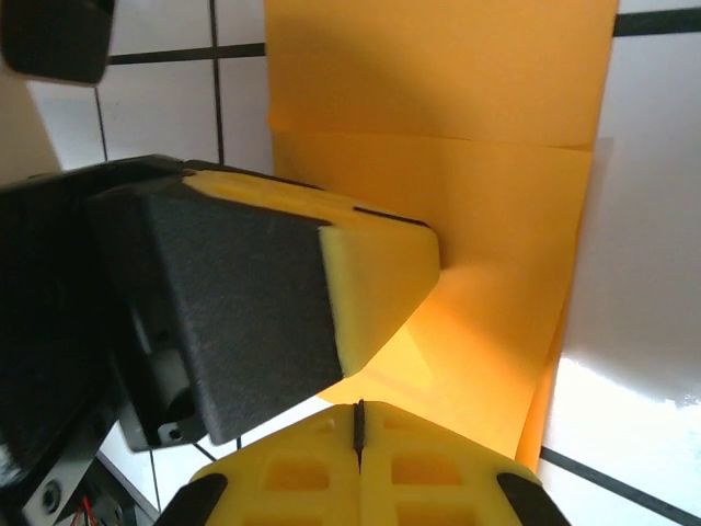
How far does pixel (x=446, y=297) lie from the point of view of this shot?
4.7 in

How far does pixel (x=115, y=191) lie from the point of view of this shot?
3.3 in

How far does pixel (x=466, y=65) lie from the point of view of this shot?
4.0 in

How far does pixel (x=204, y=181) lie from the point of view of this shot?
3.7 in

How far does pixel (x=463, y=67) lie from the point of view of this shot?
4.0 in

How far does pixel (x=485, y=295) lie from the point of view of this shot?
4.4 in

